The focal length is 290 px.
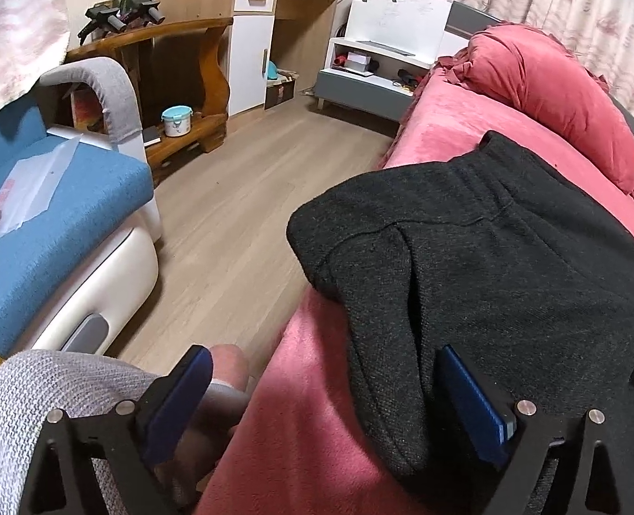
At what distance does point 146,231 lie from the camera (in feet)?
1.64

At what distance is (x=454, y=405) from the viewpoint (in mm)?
85

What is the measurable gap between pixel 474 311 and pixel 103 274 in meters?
0.52

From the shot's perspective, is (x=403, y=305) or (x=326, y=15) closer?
(x=403, y=305)

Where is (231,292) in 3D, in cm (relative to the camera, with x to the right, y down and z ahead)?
(-21.3, 8.7, 68.7)

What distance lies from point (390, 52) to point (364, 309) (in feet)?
5.17

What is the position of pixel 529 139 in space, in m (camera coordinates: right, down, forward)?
(0.429, -0.243, 0.426)

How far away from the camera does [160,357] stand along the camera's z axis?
54.3 centimetres

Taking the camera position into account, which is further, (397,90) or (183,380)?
(397,90)

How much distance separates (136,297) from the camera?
0.50 meters

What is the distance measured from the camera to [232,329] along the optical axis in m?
0.62

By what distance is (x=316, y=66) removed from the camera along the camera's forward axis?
1653mm

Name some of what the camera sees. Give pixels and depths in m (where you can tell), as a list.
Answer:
- blue sofa (70,201)
- wooden floor (233,218): 0.858 m
- pink blanket (308,451): 0.099 m
- bed (443,135): 0.313 m
- black pants (512,274)

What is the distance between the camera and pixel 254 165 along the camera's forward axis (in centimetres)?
107.5

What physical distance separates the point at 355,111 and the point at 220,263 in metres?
1.39

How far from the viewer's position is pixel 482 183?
19.6cm

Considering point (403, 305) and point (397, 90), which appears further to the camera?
point (397, 90)

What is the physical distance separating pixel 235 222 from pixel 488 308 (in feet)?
2.67
